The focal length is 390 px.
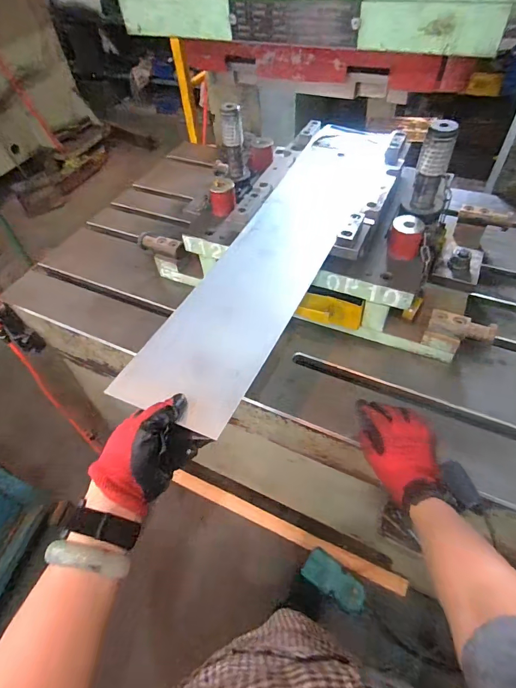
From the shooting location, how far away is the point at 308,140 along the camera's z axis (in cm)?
80.8

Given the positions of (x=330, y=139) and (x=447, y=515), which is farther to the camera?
(x=330, y=139)

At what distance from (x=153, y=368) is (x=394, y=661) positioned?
1.166 meters

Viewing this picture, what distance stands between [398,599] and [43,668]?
3.518ft

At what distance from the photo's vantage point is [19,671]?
0.286 m

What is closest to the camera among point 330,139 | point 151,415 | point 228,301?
point 151,415

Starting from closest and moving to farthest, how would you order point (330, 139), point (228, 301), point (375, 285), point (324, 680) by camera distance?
point (324, 680)
point (228, 301)
point (375, 285)
point (330, 139)

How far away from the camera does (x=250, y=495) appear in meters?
1.251

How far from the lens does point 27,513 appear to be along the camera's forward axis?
3.859 ft

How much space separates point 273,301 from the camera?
540 millimetres

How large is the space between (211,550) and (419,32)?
1.441 m

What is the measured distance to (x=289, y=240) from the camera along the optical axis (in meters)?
0.629

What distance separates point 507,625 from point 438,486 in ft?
0.707

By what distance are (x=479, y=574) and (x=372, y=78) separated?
22.15 inches

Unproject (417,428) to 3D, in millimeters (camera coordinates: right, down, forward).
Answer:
(243, 128, 592)

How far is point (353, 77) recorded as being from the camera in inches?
19.26

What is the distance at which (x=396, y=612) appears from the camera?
1.085 meters

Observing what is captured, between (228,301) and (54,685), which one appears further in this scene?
(228,301)

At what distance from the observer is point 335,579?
1.109m

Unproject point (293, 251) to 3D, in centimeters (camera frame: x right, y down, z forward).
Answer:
(5.6, -14.5, 61.0)

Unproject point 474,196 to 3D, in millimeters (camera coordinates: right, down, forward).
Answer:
(553, -376, 991)

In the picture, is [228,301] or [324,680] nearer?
[324,680]

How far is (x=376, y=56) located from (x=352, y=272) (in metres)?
0.294
